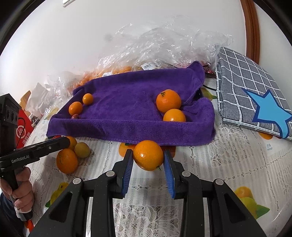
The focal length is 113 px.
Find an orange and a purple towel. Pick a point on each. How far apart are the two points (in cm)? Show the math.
Orange: at (148, 157), depth ≈ 10.3 cm
Purple towel: at (127, 116), depth ≈ 20.8 cm
Gap in the image plane ≈ 5.9 cm
Depth gap = 20.8 − 10.3 = 10.5 cm
Total distance = √(gap in the image plane² + depth gap²) = √(5.9² + 10.5²) = 12.0 cm
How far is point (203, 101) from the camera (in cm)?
15.2
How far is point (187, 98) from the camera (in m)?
0.21
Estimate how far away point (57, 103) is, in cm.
33.6
